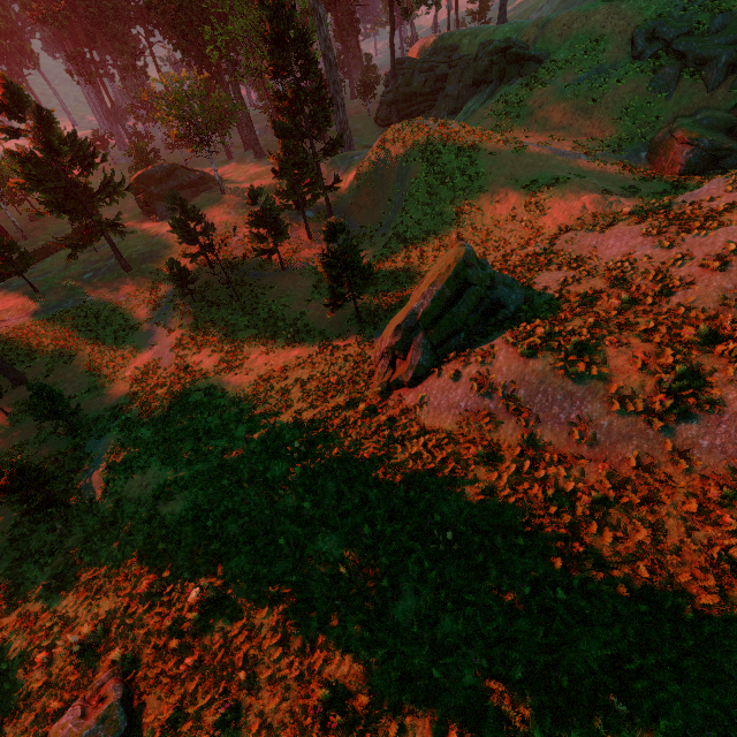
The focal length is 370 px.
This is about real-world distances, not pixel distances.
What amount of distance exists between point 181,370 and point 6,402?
40.5 feet

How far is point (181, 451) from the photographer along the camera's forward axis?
50.4ft

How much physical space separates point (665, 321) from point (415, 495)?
823cm

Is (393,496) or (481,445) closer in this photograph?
(393,496)

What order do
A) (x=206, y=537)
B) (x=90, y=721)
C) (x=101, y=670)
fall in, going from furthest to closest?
(x=206, y=537) → (x=101, y=670) → (x=90, y=721)

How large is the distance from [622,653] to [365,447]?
25.0 feet

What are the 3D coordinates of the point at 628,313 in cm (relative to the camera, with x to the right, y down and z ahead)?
(765, -161, 1086)

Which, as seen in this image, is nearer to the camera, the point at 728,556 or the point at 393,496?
the point at 728,556

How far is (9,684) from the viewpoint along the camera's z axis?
9.76 m

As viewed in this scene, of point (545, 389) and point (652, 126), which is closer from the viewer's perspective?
point (545, 389)

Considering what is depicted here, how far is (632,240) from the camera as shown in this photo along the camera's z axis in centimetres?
1455

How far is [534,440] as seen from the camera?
9.98m

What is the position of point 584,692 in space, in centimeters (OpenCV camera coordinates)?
(346, 520, 591)

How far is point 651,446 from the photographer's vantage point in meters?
8.55

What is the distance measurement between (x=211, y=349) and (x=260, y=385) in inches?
247

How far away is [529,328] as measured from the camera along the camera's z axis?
11078 mm

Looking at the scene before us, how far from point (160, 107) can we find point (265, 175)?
12.4m

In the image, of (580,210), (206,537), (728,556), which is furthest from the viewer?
(580,210)

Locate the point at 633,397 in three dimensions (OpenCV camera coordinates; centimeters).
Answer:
(651, 72, 903)

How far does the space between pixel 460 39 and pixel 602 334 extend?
4504 cm

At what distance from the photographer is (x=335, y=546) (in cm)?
995

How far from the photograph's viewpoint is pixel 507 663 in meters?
6.57

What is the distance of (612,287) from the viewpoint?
12.1 m
